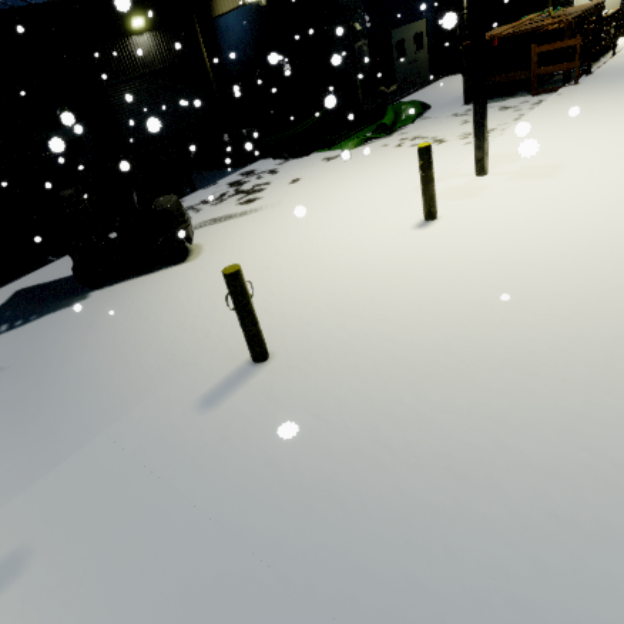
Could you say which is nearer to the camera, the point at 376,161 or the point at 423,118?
the point at 376,161

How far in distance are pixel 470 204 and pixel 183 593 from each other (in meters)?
6.96

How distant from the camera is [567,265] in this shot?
5.56 metres

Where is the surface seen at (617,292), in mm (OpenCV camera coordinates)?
(2975, -180, 4912)

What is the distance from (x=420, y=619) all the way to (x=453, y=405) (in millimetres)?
1766

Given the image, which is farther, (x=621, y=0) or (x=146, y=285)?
(x=621, y=0)

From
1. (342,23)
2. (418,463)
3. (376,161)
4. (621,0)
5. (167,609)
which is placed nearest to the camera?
(167,609)

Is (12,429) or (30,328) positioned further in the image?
(30,328)

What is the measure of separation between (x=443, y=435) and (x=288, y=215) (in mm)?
7256

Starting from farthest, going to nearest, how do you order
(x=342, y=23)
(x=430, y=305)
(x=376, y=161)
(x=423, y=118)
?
(x=342, y=23) > (x=423, y=118) > (x=376, y=161) > (x=430, y=305)

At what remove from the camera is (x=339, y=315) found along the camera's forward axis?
5.66 meters

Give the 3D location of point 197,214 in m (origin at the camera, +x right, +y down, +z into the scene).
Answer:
(-3.14, -2.64, 12.14)

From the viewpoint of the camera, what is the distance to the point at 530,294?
17.1ft

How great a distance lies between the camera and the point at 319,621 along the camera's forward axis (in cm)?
268

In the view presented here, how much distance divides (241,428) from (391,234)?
442 centimetres

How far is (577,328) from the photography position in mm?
4546

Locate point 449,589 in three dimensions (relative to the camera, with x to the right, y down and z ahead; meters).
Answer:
(0.79, 1.62, 2.73)

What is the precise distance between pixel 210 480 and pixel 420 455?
1.73 m

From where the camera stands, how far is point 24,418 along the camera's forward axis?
17.8 ft

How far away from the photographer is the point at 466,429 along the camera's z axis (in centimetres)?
374

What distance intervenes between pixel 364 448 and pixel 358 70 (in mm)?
17418

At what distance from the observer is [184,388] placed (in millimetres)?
5012

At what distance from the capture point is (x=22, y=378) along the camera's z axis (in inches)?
250
